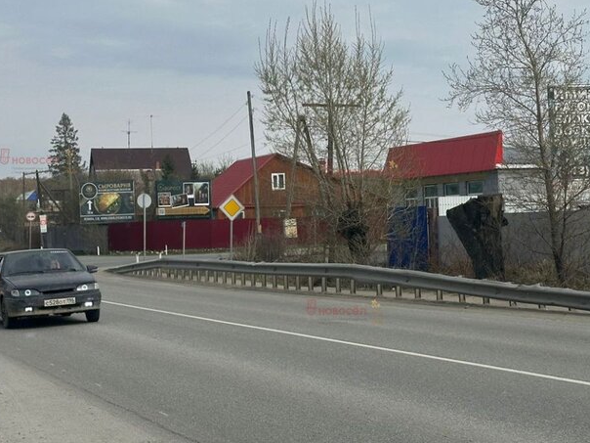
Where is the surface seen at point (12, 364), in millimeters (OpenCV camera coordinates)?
(-3993, 2019, 14032)

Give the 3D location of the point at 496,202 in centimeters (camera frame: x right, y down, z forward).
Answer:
(500, -46, 2365)

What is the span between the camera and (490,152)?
44.2 m

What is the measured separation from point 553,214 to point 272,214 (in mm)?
35723

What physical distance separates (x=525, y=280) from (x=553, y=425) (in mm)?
15779

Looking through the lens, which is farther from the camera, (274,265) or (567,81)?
(274,265)

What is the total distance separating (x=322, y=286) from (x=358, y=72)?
24.1 feet

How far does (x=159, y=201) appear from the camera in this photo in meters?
71.0

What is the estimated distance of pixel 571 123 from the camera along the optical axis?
71.3 feet

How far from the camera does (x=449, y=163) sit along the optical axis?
1860 inches

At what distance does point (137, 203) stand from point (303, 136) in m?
43.3

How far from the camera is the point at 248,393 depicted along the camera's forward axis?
33.7ft

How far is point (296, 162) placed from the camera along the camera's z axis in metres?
30.6

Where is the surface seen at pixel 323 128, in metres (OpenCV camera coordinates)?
(0.90, -2.90, 30.18)

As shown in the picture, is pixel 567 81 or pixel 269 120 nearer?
pixel 567 81

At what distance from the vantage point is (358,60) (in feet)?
99.6

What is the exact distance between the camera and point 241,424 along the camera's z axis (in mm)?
8662

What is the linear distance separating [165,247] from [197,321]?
4686 cm

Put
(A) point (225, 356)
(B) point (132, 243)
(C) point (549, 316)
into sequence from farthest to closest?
(B) point (132, 243) → (C) point (549, 316) → (A) point (225, 356)

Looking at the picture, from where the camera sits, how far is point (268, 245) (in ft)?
110

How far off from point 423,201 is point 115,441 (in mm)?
23356

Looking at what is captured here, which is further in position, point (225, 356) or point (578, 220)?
point (578, 220)

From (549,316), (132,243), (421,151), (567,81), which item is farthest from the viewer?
(132,243)
